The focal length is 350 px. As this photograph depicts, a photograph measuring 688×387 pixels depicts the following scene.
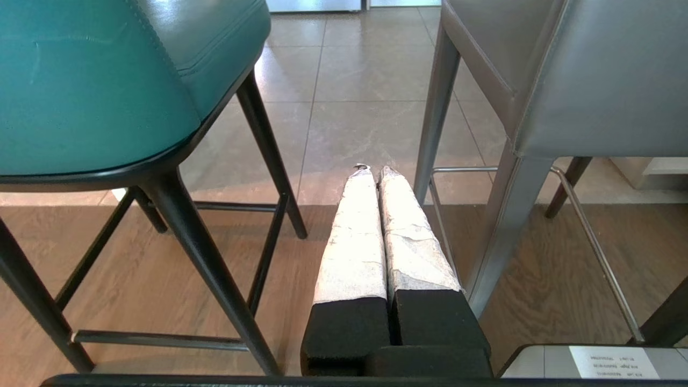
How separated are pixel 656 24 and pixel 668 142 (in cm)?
12.6

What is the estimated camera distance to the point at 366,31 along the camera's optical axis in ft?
6.557

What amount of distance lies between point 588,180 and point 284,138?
3.319 feet

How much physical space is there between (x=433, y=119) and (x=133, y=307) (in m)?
0.818

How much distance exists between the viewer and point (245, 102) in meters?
0.586

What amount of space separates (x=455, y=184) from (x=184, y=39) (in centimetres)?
90.5

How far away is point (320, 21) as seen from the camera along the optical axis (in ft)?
6.958

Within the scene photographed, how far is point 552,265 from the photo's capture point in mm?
871

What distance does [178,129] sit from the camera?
0.331m

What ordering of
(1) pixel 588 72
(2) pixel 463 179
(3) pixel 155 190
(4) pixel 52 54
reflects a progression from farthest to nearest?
(2) pixel 463 179 → (3) pixel 155 190 → (1) pixel 588 72 → (4) pixel 52 54

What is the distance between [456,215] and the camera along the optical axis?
995mm

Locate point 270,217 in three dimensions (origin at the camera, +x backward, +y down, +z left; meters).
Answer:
(-1.009, 0.053, 0.213)

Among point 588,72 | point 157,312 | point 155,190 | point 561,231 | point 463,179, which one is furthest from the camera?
point 463,179

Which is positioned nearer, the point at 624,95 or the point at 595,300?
the point at 624,95

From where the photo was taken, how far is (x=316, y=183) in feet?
3.622

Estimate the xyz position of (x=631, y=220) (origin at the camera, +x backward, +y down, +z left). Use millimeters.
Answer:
(-963, 60, -801)

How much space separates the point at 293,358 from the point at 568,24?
722 mm

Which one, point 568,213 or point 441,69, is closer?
point 441,69

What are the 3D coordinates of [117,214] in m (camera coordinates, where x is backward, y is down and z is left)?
(-0.772, 0.035, 0.503)

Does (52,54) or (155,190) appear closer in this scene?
(52,54)

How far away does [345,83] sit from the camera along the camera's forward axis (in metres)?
1.570

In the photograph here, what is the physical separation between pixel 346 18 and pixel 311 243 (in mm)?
1741

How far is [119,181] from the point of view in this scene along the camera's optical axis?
1.068 ft
